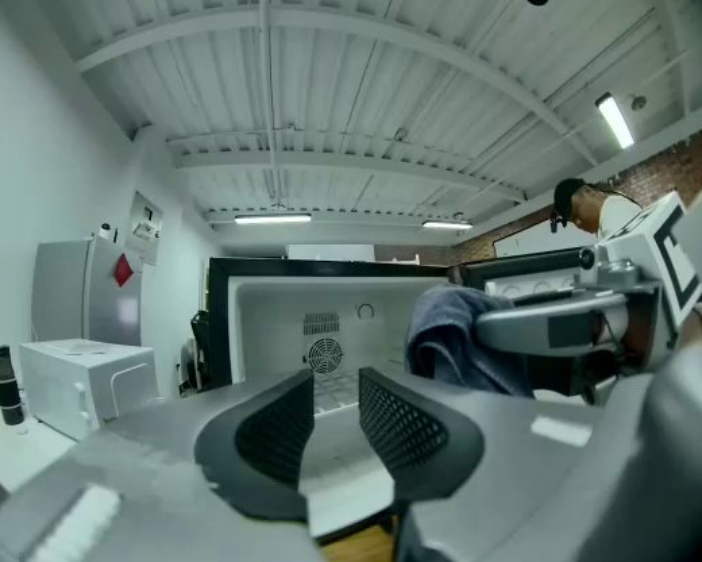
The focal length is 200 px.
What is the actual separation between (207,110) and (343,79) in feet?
4.223

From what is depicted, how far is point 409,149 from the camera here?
7.118ft

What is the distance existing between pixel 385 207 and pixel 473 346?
12.801 feet

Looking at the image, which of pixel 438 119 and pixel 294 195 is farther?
pixel 294 195

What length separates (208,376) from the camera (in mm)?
2179

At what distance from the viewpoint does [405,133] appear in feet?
6.230

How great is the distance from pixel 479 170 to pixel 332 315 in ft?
10.987

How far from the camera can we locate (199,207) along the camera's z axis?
111.83 inches

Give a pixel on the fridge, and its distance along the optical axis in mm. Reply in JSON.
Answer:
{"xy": [301, 308], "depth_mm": 454}

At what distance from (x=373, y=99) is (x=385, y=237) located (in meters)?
2.875

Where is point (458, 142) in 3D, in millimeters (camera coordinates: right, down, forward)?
(1328, -1644, 2014)

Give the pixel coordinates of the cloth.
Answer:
(448, 335)

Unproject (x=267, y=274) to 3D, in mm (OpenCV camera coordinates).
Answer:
(-98, -6, 228)

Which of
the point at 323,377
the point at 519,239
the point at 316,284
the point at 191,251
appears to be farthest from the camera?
the point at 519,239

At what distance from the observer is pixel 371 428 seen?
104 mm

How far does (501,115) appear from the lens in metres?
1.504

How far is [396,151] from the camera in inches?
87.41

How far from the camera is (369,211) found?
382.9cm

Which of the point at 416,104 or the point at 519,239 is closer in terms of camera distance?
the point at 416,104
